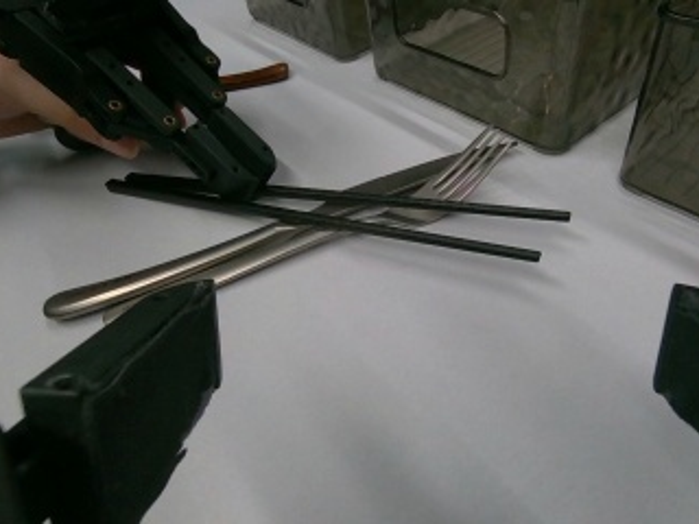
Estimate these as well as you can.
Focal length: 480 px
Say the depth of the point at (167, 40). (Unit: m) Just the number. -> 0.25
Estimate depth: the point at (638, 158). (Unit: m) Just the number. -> 0.19
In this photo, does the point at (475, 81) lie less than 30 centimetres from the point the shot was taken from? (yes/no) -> Yes.
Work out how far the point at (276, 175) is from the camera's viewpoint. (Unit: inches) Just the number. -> 10
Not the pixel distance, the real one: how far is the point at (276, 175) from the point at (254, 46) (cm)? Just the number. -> 18
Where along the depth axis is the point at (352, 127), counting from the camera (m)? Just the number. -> 0.28
